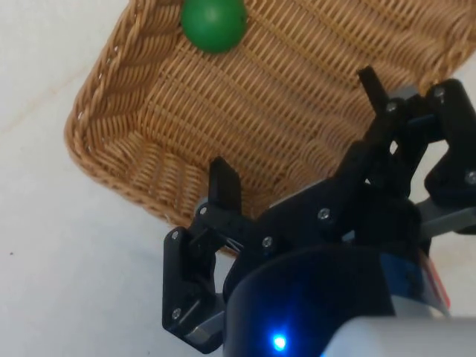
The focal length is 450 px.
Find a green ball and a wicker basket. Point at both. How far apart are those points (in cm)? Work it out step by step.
Green ball: pixel (214, 22), depth ~ 30.4 cm
Wicker basket: pixel (100, 145), depth ~ 33.9 cm
Gap in the image plane ~ 11.7 cm
Depth gap = 33.9 - 30.4 = 3.5 cm
Distance = sqrt(gap in the image plane**2 + depth gap**2) = sqrt(11.7**2 + 3.5**2) = 12.2 cm
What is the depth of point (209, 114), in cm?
35.8
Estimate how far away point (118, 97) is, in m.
0.331
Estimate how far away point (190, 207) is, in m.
0.356
